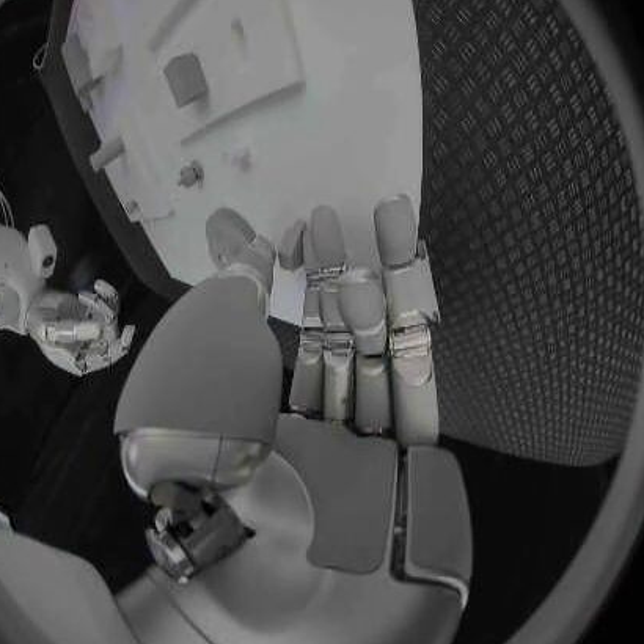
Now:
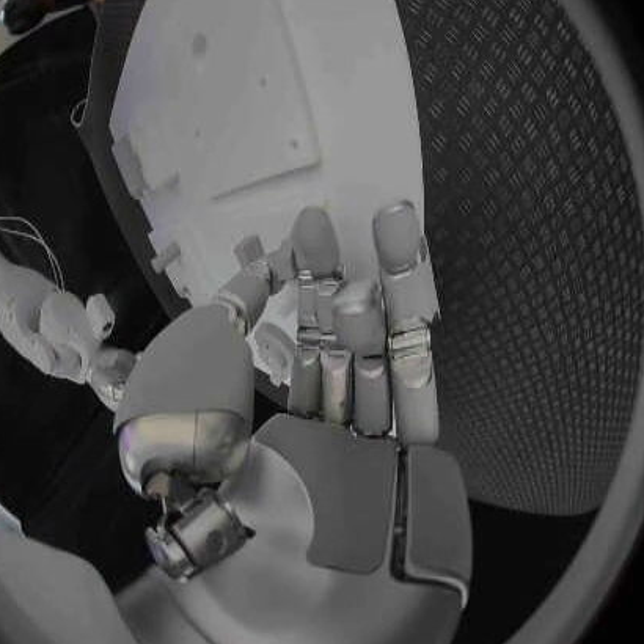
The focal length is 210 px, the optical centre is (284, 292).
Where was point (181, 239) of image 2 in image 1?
[126, 135]
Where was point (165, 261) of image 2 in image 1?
[106, 158]
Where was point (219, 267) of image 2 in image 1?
[162, 148]
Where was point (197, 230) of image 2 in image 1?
[139, 108]
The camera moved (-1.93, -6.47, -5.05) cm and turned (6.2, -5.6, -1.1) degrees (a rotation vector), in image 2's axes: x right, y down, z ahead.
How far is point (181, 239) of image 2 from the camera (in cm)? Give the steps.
Match in image 1: (126, 135)
Lens distortion: too large to triangulate
Estimated depth ≈ 23.4 cm
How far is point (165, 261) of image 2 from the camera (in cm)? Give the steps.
Match in image 1: (106, 158)
Lens distortion: too large to triangulate
Estimated depth ≈ 22.8 cm
